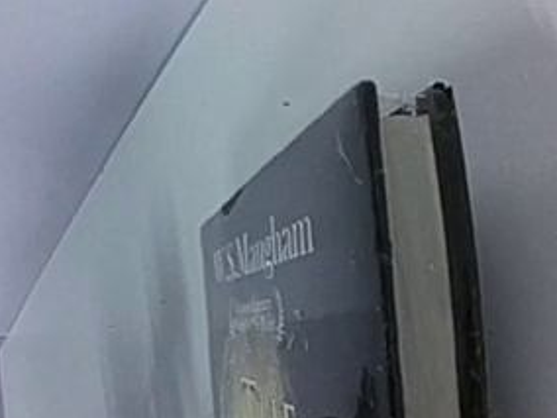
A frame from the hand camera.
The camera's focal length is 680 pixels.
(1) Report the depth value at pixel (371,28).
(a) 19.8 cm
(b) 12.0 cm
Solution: a
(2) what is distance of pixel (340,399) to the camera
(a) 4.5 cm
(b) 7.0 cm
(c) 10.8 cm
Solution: c
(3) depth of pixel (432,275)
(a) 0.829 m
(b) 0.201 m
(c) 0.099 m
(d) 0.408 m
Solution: c
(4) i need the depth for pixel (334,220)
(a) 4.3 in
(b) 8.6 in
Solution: a
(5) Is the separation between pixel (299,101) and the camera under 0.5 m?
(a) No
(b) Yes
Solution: b
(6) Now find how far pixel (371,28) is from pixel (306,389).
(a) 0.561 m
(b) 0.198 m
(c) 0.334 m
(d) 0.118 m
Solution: d
